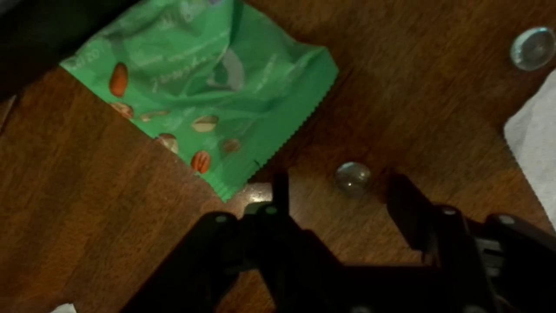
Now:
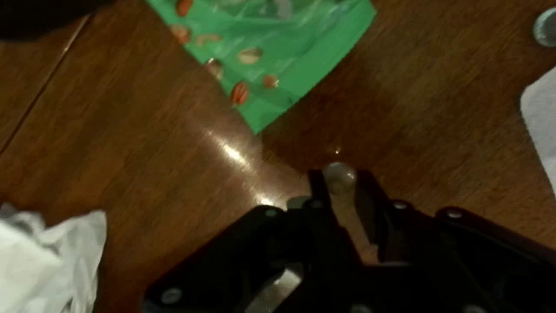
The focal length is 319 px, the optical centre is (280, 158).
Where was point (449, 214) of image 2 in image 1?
on the gripper
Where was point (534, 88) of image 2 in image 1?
[517, 117]
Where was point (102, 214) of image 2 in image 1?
[71, 306]
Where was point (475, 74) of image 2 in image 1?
[454, 106]
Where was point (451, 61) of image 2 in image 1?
[427, 96]
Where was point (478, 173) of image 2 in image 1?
[468, 205]
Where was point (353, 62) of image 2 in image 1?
[321, 111]
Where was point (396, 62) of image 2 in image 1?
[368, 104]
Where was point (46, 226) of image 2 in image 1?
out of view
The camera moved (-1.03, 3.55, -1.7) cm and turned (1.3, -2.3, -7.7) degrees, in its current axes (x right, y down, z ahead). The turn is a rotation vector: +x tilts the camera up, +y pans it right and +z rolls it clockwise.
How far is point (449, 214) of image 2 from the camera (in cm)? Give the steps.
Match in image 1: it moves with the camera, so can't triangulate
Depth ≈ 11.9 cm
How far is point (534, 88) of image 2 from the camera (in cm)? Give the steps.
Match in image 1: (517, 117)
Lens distortion: small
Corrected for the turn = (517, 117) rotated by (-1.3, 2.3, 7.7) degrees = (540, 157)
Shift in y = 157 − 88 = 69 px
Pixels from centre = 157 − 158 = -1 px
Depth = (focal length × move down − pixels from centre × move ahead) ÷ shift = (319 × 3.55 − (-1) × (-1.7)) ÷ 69 = (1132.45 − 1.7) ÷ 69 = 1130.75 ÷ 69 = 16.4 cm
